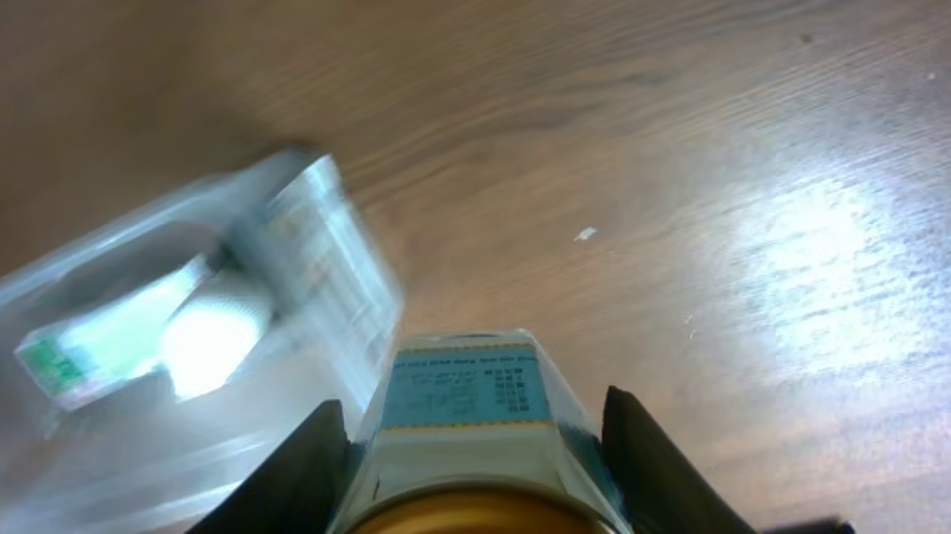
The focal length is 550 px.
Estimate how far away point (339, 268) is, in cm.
25.5
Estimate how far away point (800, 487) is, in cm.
34.3
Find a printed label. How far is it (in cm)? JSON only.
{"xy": [457, 388], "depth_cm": 8.7}
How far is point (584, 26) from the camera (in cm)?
24.9
